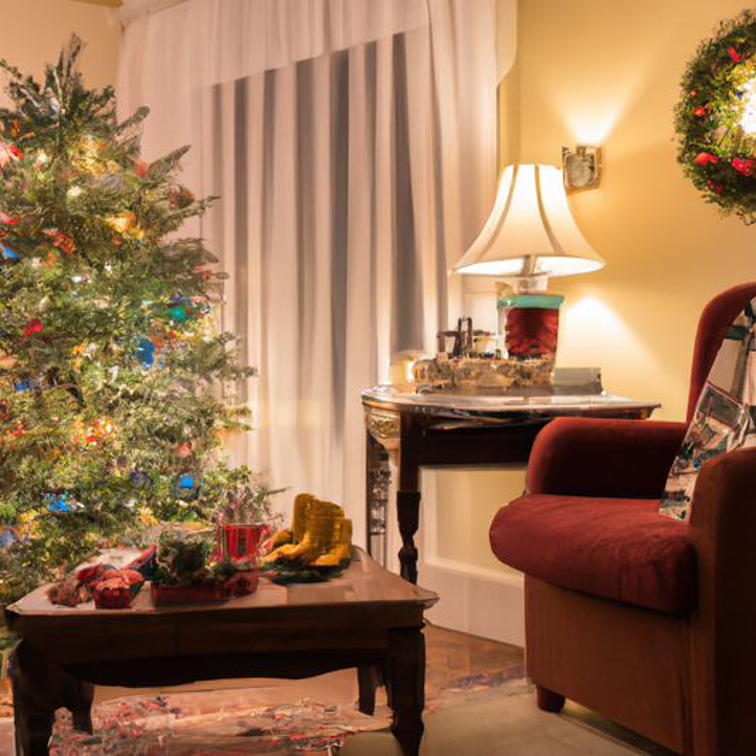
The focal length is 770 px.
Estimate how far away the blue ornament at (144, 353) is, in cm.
216.0
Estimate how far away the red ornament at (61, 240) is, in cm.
204.9
